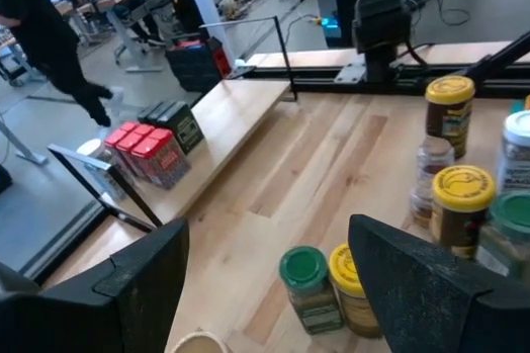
If the camera image were flipped horizontally, on which side of the yellow-lidded jar at [462, 182] would the green-lidded jar at [303, 262] appear, right or left? -> right
Looking through the camera, which side of the yellow-lidded jar at [462, 182] does the green-lidded jar at [303, 262] sit on, left or right? -> left
